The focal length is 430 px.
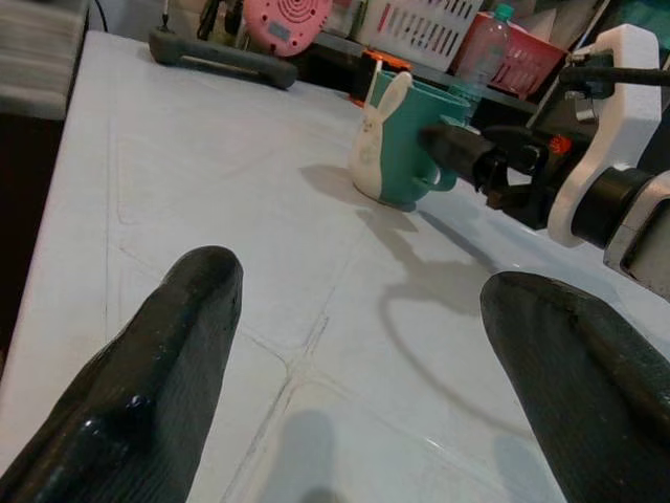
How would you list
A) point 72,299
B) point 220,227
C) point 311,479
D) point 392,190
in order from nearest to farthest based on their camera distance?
point 311,479
point 72,299
point 220,227
point 392,190

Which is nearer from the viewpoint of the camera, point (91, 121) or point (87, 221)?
point (87, 221)

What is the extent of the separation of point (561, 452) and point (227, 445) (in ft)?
0.33

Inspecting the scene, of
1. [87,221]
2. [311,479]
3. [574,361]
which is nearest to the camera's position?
[574,361]

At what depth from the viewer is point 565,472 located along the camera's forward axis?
0.07 m

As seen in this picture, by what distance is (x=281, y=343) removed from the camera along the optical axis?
18.2 centimetres

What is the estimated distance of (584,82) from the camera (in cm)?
20.5

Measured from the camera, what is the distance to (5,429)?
118 millimetres

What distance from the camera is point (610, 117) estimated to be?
216 millimetres

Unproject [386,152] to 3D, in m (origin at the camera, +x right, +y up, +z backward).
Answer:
(0.037, 0.075, -0.330)

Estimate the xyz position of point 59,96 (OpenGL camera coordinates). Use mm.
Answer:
(-223, 120, -333)

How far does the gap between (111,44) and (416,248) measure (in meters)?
0.49

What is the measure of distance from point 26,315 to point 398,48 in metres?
0.79

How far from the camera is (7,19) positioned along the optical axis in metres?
0.47

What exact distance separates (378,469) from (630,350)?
0.351ft

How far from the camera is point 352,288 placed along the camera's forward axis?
23.5 centimetres

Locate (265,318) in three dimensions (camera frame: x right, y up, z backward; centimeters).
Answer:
(-3.4, -3.1, -19.2)

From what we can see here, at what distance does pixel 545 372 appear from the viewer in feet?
0.26

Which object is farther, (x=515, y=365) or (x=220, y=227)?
(x=220, y=227)

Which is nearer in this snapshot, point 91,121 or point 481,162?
point 481,162

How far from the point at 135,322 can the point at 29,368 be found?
0.10 m

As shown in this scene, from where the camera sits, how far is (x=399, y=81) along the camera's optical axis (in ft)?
1.00

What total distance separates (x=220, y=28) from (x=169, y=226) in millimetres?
589
